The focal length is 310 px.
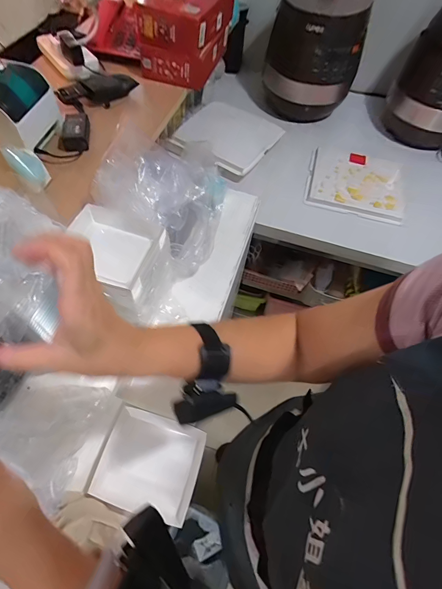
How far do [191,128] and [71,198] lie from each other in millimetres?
695

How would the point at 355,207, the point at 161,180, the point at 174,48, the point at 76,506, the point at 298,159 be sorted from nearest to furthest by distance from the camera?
the point at 76,506 < the point at 161,180 < the point at 174,48 < the point at 355,207 < the point at 298,159

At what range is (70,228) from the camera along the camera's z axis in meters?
0.509

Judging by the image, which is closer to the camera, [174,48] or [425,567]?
[425,567]

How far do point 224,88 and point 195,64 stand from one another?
0.487 metres

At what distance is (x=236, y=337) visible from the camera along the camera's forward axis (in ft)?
1.208

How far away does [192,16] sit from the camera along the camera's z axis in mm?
727

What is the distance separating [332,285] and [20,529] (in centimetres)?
107.3

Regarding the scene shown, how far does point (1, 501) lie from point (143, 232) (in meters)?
0.410

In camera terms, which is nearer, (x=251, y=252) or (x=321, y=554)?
(x=321, y=554)

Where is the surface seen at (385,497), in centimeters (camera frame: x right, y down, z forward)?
(12.3, 15.4, 23.7)

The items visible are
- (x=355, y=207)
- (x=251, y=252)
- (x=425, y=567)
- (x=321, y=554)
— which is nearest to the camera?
(x=425, y=567)

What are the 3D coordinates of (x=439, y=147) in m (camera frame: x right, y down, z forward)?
(0.729, -0.489, 1.161)

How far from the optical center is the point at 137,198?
1.649ft

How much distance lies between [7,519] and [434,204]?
1560 millimetres

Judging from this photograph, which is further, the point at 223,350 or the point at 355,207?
the point at 355,207

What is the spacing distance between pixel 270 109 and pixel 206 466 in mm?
1402

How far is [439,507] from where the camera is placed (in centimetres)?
19.1

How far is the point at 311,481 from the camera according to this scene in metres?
0.287

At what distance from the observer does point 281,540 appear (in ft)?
1.013

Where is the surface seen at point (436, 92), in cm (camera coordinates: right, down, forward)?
(61.0, -57.1, 99.6)

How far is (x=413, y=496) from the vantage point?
8.06 inches

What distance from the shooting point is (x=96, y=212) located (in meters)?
0.512
